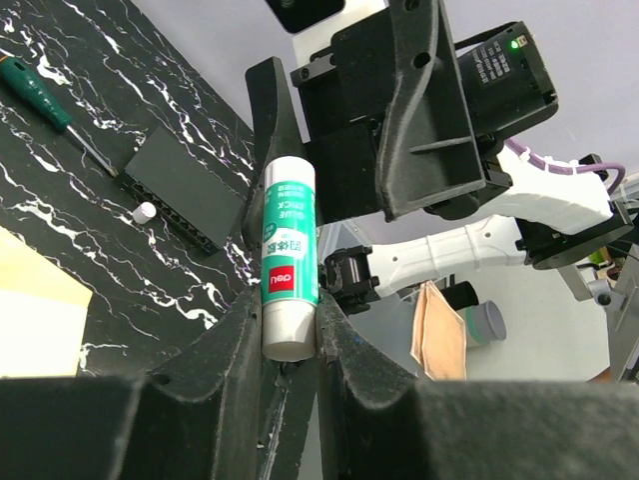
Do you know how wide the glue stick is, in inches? 0.7
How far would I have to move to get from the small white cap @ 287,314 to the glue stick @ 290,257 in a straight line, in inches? 0.8
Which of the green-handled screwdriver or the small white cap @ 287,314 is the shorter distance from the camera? small white cap
